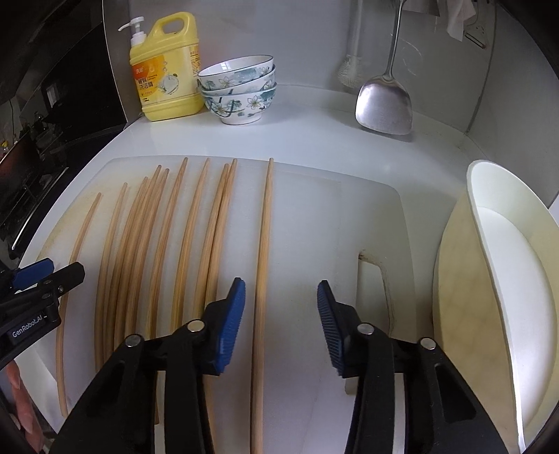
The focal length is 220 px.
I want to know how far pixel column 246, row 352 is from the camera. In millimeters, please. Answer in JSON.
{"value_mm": 109}
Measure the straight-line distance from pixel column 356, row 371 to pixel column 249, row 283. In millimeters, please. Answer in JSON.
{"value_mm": 88}
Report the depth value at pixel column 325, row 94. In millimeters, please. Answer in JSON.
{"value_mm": 331}
